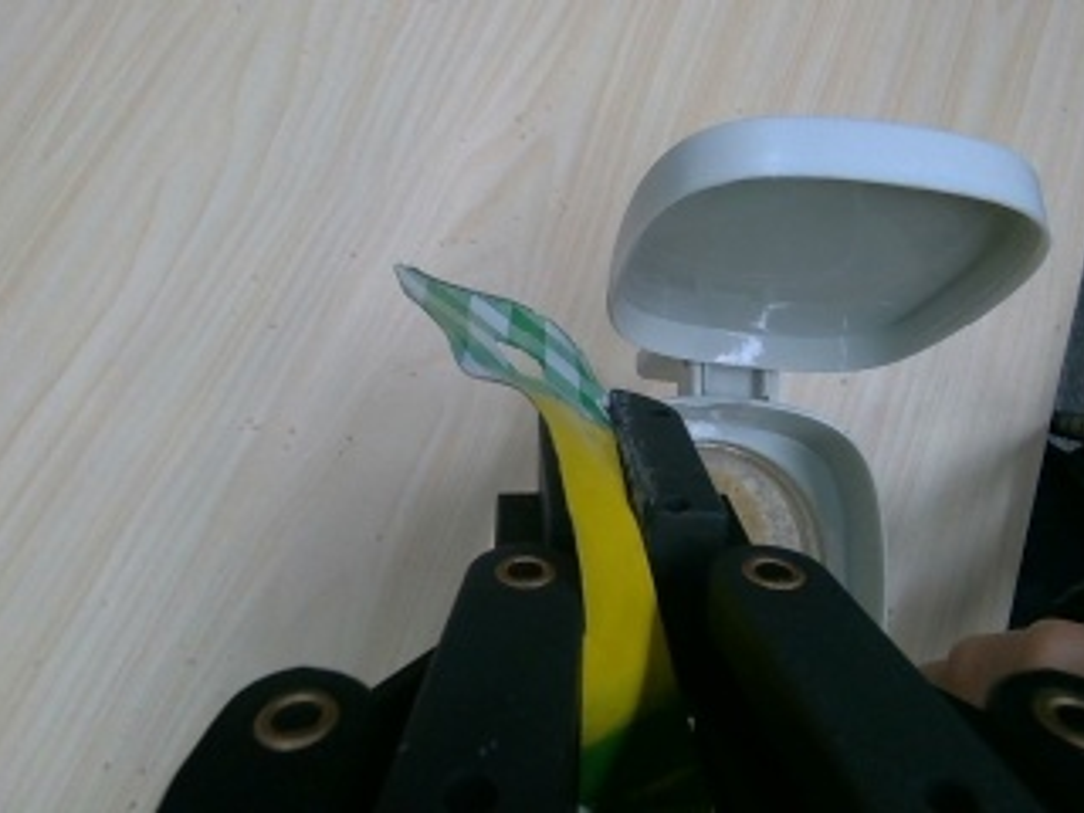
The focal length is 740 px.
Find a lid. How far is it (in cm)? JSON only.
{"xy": [831, 235], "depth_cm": 13.8}
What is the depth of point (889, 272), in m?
0.149
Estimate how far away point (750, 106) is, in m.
0.328
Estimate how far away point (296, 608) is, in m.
0.261
